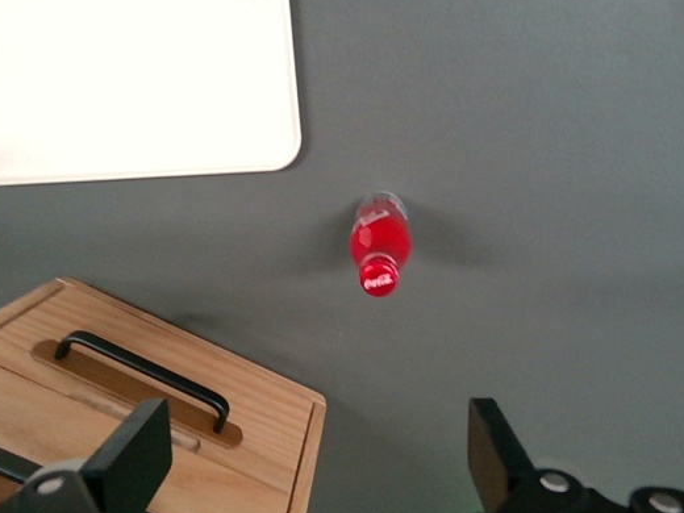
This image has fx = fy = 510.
The distance from the camera to the spot at pixel (67, 149) is 53 cm.
The picture puts the spot at pixel (337, 426) at a depth of 62 cm.
In camera coordinates, the spot at pixel (353, 211) has a depth of 53 cm.
Measured from the camera, the spot at pixel (46, 34) is 49 cm away.
The camera is separated from the spot at pixel (495, 320) by 56 cm.
The distance from the camera to the spot at pixel (682, 86) comes out to 47 cm.
